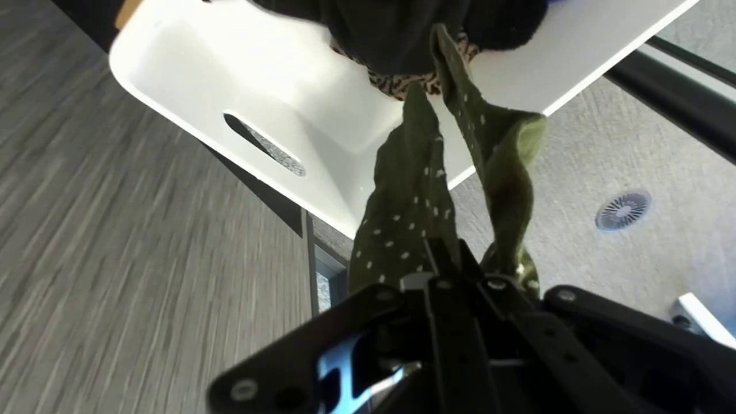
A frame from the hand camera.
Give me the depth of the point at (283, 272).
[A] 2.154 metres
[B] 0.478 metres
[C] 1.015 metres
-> C
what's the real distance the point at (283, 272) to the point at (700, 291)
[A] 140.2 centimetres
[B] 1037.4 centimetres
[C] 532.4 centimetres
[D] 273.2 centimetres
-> D
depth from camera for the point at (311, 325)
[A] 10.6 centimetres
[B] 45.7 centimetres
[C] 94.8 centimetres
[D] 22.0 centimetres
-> A
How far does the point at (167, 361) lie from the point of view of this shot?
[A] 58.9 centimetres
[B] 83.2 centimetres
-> A
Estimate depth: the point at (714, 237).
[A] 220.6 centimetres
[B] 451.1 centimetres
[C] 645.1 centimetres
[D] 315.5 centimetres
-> A
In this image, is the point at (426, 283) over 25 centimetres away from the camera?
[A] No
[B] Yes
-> A
